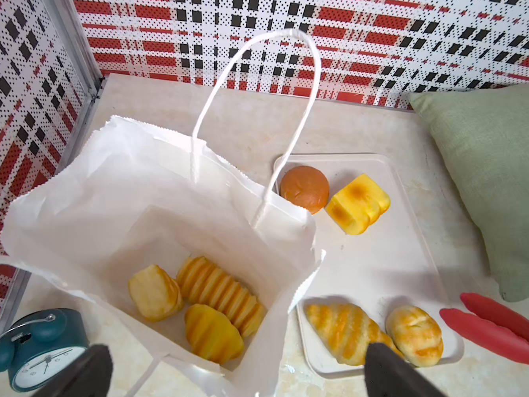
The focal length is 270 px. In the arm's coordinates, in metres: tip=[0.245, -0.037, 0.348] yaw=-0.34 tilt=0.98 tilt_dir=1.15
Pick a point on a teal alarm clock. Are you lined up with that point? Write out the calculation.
Teal alarm clock: pixel (43, 342)
Going straight down, the gripper lands at: (211, 362)
Gap right in the picture ~ -0.200 m
Gap up in the picture ~ 0.020 m
Picture right, in the arm's axes = (cos(yaw), sin(yaw)) = (cos(-0.34), sin(-0.34)) = (0.943, -0.333)
Picture up, in the arm's axes = (-sin(yaw), cos(yaw)) = (0.333, 0.943)
Move = gap right * picture right + gap up * picture up = -0.200 * (0.943, -0.333) + 0.020 * (0.333, 0.943) = (-0.182, 0.085) m
Target = tip + move = (0.245, -0.037) + (-0.182, 0.085) = (0.063, 0.048) m
Length of the move = sqrt((-0.182)**2 + 0.085**2) = 0.201 m
Lined up (within 0.02 m)? 0.201 >= 0.02, so no
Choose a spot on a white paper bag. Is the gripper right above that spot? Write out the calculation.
White paper bag: pixel (149, 201)
Going straight down, the gripper lands at: (211, 362)
Gap right in the picture ~ -0.091 m
Gap up in the picture ~ 0.174 m
Picture right, in the arm's axes = (cos(yaw), sin(yaw)) = (cos(-0.34), sin(-0.34)) = (0.943, -0.333)
Picture up, in the arm's axes = (-sin(yaw), cos(yaw)) = (0.333, 0.943)
Move = gap right * picture right + gap up * picture up = -0.091 * (0.943, -0.333) + 0.174 * (0.333, 0.943) = (-0.028, 0.194) m
Target = tip + move = (0.245, -0.037) + (-0.028, 0.194) = (0.217, 0.157) m
Length of the move = sqrt((-0.028)**2 + 0.194**2) = 0.196 m
Lined up (within 0.02 m)? 0.196 >= 0.02, so no
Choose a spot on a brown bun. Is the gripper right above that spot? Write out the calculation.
Brown bun: pixel (304, 187)
Going straight down, the gripper lands at: (211, 362)
Gap right in the picture ~ 0.158 m
Gap up in the picture ~ 0.261 m
Picture right, in the arm's axes = (cos(yaw), sin(yaw)) = (cos(-0.34), sin(-0.34)) = (0.943, -0.333)
Picture up, in the arm's axes = (-sin(yaw), cos(yaw)) = (0.333, 0.943)
Move = gap right * picture right + gap up * picture up = 0.158 * (0.943, -0.333) + 0.261 * (0.333, 0.943) = (0.236, 0.194) m
Target = tip + move = (0.245, -0.037) + (0.236, 0.194) = (0.481, 0.157) m
Length of the move = sqrt(0.236**2 + 0.194**2) = 0.306 m
Lined up (within 0.02 m)? 0.306 >= 0.02, so no
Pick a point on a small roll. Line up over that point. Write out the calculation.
Small roll: pixel (414, 332)
Going straight down, the gripper lands at: (211, 362)
Gap right in the picture ~ 0.296 m
Gap up in the picture ~ 0.034 m
Picture right, in the arm's axes = (cos(yaw), sin(yaw)) = (cos(-0.34), sin(-0.34)) = (0.943, -0.333)
Picture up, in the arm's axes = (-sin(yaw), cos(yaw)) = (0.333, 0.943)
Move = gap right * picture right + gap up * picture up = 0.296 * (0.943, -0.333) + 0.034 * (0.333, 0.943) = (0.290, -0.067) m
Target = tip + move = (0.245, -0.037) + (0.290, -0.067) = (0.535, -0.104) m
Length of the move = sqrt(0.290**2 + (-0.067)**2) = 0.298 m
Already lined up (within 0.02 m)? 0.298 >= 0.02, so no
